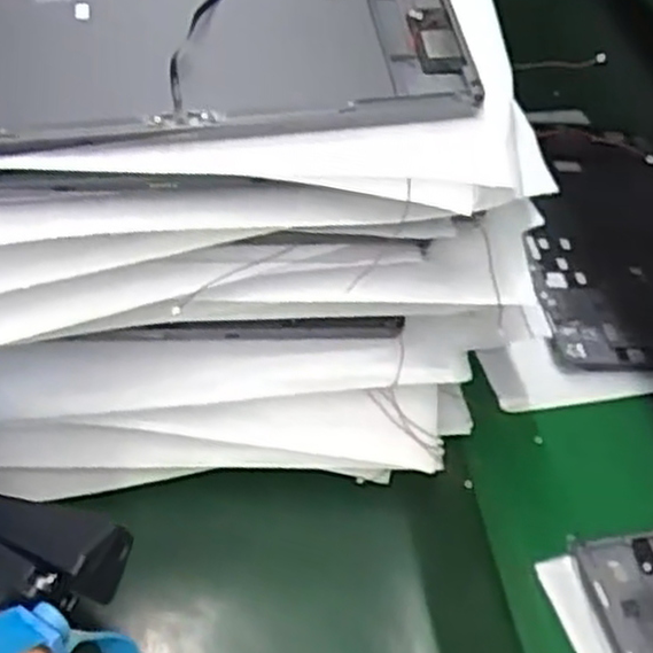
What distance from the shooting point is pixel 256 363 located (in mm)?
446

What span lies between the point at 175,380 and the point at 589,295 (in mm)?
315

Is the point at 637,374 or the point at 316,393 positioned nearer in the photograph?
the point at 316,393

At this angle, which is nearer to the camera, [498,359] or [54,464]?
[54,464]

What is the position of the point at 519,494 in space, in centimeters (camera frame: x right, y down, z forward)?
(10.6, 9.2, 50.3)

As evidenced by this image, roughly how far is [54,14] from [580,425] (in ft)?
1.221

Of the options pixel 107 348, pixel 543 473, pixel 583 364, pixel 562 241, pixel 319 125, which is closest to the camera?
pixel 319 125

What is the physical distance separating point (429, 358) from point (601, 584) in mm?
150

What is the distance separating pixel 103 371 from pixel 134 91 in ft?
0.468

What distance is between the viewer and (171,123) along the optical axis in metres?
0.357

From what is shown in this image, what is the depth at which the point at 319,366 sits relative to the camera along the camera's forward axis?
0.451 metres

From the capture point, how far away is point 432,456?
460 mm

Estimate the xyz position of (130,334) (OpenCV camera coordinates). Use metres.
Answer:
(-0.096, 0.004, 0.435)

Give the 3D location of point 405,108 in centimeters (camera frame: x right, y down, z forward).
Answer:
(3.3, -9.1, 37.4)

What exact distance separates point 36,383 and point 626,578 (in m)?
0.318

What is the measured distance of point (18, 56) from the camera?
373 mm

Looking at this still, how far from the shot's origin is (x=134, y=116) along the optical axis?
0.354 m

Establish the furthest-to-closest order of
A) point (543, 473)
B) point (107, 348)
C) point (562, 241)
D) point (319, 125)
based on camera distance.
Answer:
1. point (562, 241)
2. point (543, 473)
3. point (107, 348)
4. point (319, 125)

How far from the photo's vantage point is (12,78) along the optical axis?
36.6 centimetres

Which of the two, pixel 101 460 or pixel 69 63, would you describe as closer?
pixel 69 63

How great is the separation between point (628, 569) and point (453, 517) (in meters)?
0.096

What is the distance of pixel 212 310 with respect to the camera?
0.400 meters

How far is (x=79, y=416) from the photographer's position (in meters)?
0.436
